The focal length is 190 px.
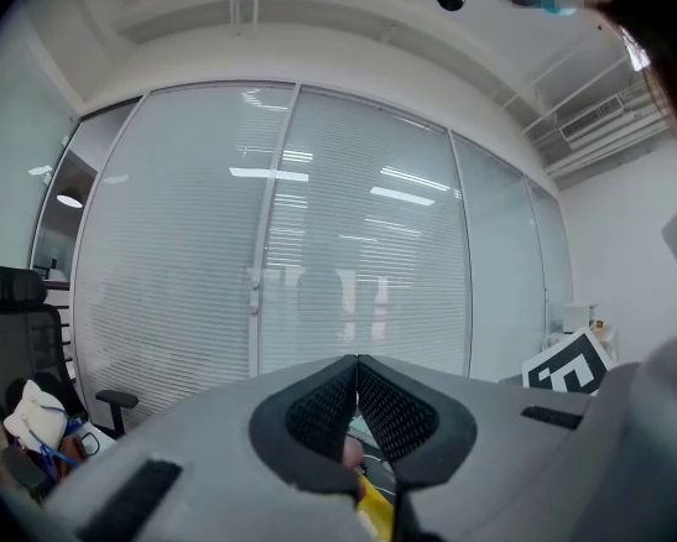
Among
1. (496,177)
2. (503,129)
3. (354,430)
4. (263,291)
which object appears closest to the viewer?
(354,430)

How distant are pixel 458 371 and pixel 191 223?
1.49m

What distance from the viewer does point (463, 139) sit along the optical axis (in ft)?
3.42

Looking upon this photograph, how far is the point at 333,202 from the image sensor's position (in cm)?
79.9

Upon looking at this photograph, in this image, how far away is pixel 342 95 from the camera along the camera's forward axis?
884 millimetres

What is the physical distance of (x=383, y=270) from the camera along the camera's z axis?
2.656 ft

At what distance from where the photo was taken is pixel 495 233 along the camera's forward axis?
3.250 feet

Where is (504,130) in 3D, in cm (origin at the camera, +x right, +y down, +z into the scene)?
(174.2, -150.9, 124.3)

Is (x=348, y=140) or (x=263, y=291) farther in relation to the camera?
(x=348, y=140)

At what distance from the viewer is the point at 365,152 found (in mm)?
863

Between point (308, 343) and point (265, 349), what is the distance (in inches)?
6.72

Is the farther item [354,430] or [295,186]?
[295,186]

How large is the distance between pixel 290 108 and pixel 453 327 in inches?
57.91

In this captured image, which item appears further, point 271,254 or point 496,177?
point 496,177

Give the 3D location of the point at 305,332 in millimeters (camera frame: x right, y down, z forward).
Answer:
(-133, 242, 718)

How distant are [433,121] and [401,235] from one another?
95.1 cm

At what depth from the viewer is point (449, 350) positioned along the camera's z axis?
84.0 centimetres

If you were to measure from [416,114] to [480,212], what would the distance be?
79.0 centimetres

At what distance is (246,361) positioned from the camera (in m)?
0.66

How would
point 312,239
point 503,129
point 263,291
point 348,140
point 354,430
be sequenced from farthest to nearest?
point 503,129, point 348,140, point 312,239, point 263,291, point 354,430

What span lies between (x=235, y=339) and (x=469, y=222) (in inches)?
52.75

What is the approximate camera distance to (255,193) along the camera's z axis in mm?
733

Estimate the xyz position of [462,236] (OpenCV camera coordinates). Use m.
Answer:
(0.704, -0.193, 0.923)
